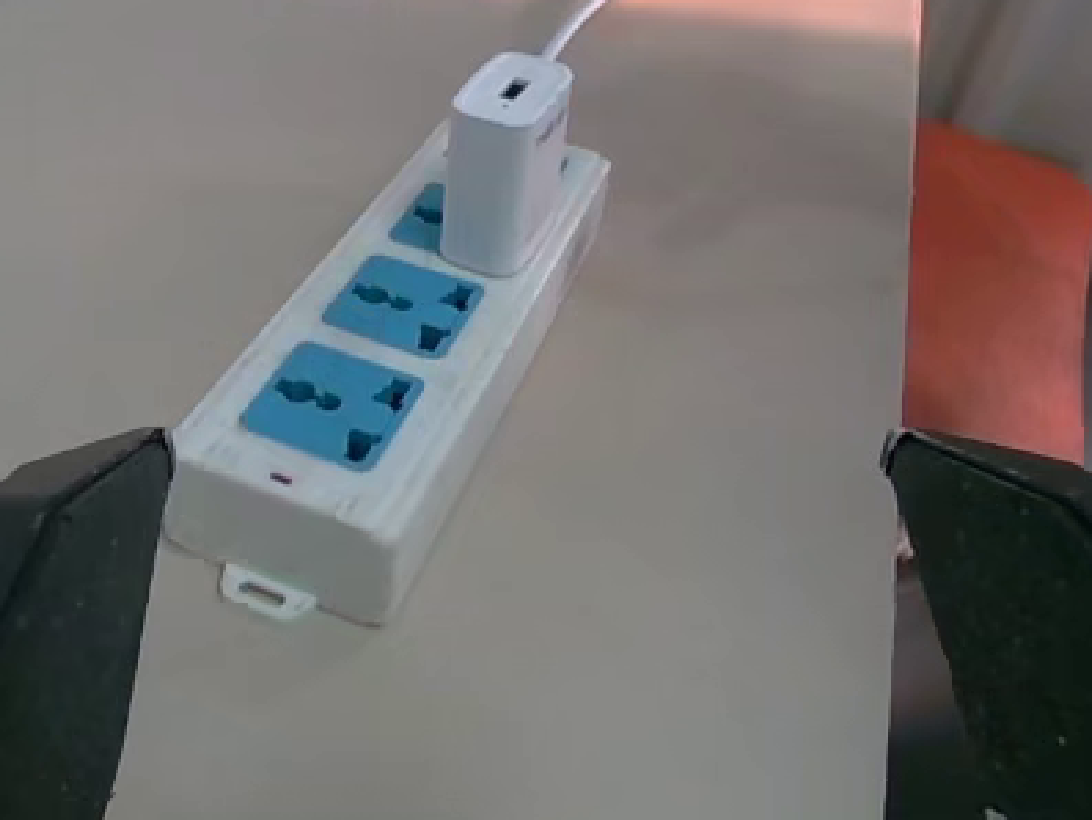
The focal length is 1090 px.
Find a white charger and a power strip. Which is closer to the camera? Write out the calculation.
White charger: pixel (512, 108), depth ≈ 27.9 cm
Power strip: pixel (328, 452), depth ≈ 25.1 cm
Depths: 25.1 < 27.9
Closer: power strip
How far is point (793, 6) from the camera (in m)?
0.552
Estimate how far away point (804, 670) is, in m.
0.262
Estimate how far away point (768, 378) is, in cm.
34.0
